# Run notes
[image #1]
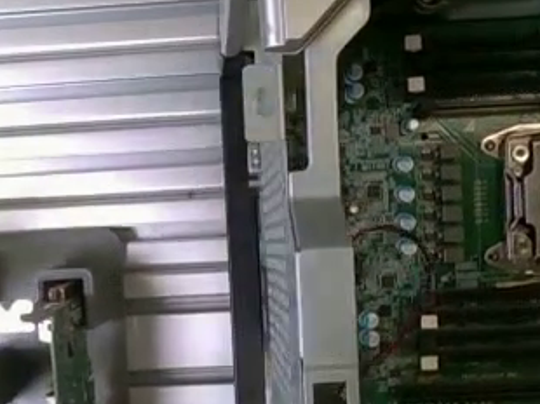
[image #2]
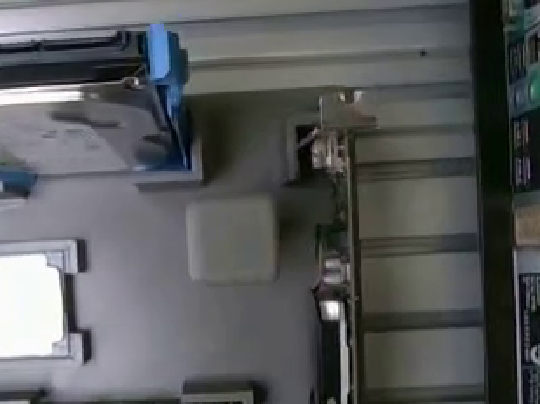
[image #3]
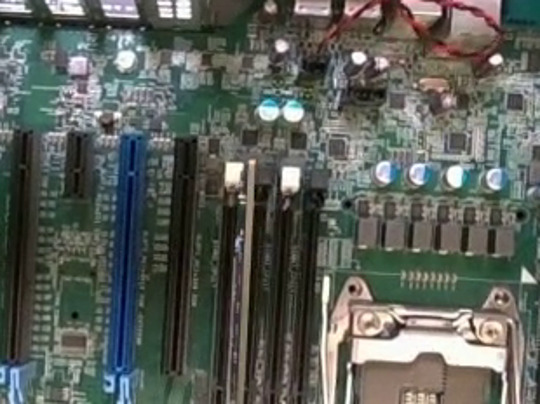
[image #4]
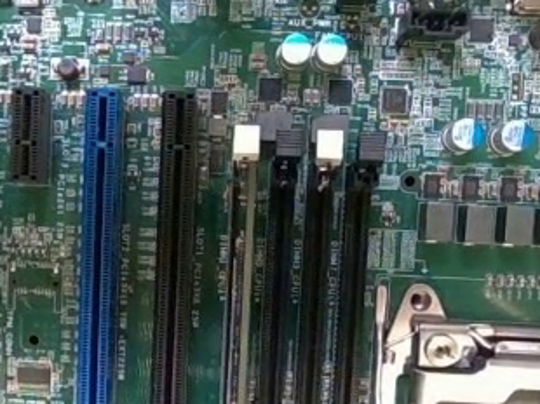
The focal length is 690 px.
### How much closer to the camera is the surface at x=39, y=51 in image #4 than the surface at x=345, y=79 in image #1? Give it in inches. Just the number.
6.8

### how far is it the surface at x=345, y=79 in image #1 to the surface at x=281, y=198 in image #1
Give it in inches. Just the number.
5.5

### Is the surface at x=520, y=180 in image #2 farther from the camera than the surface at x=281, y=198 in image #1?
Yes

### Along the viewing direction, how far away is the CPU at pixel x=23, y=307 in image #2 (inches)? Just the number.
12.9

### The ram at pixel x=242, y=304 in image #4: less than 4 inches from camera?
No

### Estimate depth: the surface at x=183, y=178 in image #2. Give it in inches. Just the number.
12.4

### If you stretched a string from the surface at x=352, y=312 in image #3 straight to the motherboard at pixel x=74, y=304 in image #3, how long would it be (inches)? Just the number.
4.2

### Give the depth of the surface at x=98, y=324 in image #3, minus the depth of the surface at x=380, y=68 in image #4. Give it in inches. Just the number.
2.5

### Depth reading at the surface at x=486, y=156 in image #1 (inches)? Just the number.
14.5

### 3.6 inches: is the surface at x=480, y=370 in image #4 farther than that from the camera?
Yes

